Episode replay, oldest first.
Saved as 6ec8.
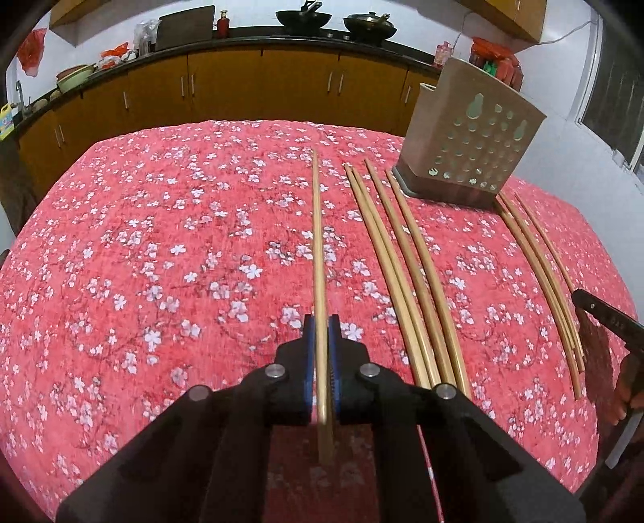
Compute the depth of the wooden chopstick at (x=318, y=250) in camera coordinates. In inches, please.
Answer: 6.1
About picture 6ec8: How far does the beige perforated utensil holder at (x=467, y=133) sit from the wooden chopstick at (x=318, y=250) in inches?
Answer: 6.6
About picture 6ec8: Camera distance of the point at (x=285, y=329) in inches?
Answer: 5.0
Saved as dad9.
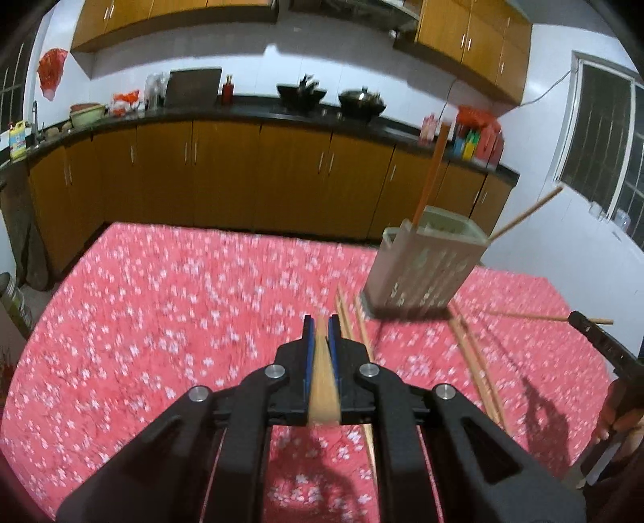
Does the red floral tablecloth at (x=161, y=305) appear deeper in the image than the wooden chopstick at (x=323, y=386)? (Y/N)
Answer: Y
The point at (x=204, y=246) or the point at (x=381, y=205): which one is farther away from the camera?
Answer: point at (x=381, y=205)
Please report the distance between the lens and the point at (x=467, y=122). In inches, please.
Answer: 61.0
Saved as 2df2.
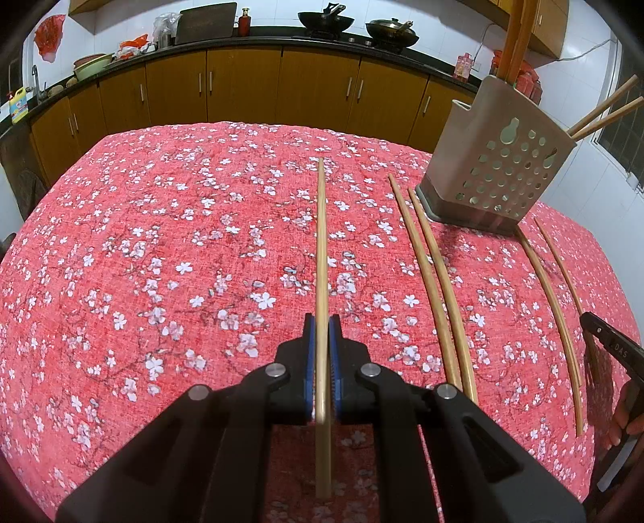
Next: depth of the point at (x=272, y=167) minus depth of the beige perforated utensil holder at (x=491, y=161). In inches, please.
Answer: 2.5
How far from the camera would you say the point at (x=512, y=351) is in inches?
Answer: 5.2
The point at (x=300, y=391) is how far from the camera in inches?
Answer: 2.6
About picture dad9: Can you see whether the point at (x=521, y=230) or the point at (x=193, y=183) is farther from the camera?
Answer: point at (x=521, y=230)
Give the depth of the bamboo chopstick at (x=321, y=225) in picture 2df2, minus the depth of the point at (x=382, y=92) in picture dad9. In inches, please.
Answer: -52.9
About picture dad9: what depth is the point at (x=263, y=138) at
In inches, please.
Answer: 45.5
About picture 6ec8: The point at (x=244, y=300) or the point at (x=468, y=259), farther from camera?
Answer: point at (x=468, y=259)
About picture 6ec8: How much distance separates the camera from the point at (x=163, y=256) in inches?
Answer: 5.6
